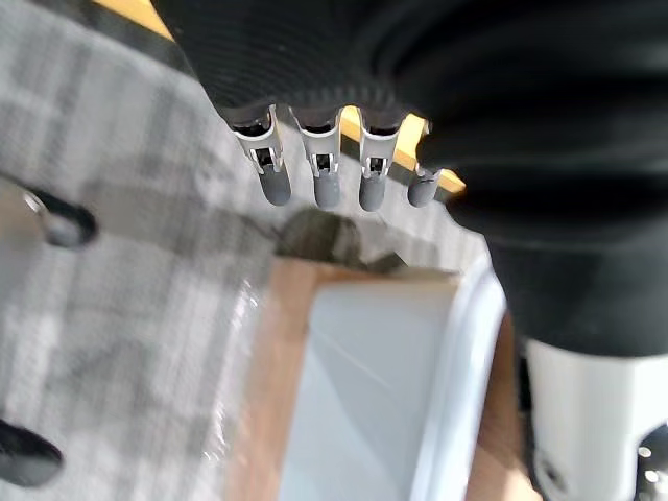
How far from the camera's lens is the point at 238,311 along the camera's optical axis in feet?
1.880

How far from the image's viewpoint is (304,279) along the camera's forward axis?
0.564 metres

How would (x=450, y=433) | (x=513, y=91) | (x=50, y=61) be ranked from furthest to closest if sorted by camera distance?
(x=50, y=61), (x=450, y=433), (x=513, y=91)

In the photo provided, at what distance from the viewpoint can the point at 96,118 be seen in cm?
45.0

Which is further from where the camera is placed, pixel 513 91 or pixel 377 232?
pixel 377 232

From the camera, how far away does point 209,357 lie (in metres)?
0.553

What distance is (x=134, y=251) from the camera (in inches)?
19.01

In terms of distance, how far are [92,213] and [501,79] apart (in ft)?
1.839

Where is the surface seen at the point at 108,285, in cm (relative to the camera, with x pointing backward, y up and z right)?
(-47.0, -3.9, -35.2)

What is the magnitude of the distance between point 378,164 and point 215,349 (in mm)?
518

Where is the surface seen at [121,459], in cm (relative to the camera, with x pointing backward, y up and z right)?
(-49.7, -31.7, -35.3)

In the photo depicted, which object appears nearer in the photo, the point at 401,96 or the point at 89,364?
the point at 401,96

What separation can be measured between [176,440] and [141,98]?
1.820 ft

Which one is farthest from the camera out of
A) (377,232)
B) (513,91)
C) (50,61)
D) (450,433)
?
(377,232)

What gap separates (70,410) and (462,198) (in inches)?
24.68

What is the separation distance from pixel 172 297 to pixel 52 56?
0.369 metres

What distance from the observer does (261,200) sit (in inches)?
22.90

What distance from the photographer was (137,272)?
48.8 cm

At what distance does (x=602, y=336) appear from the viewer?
0.050 metres

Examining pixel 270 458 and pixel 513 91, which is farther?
pixel 270 458

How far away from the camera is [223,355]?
1.854ft

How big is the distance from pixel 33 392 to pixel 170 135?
0.419 metres

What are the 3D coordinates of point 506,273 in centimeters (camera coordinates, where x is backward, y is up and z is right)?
(-6.1, -0.3, 3.1)
